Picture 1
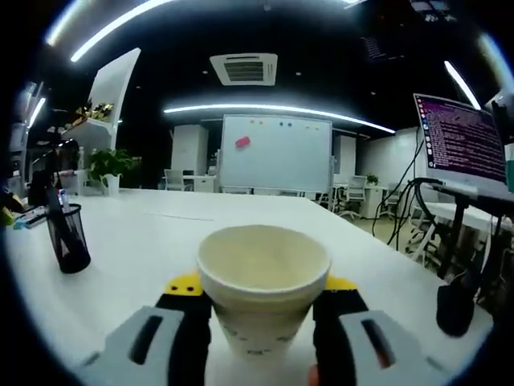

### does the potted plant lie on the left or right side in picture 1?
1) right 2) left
1

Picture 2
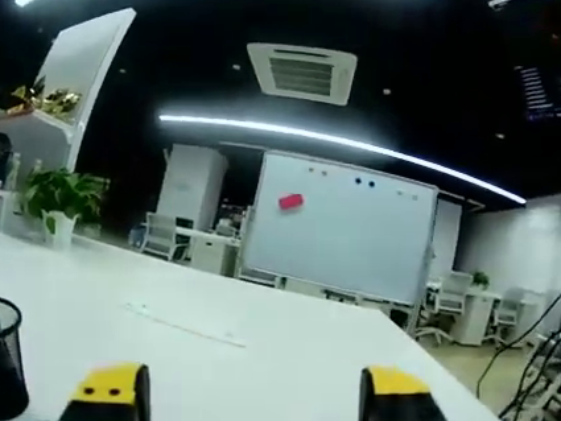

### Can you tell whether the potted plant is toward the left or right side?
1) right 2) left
2

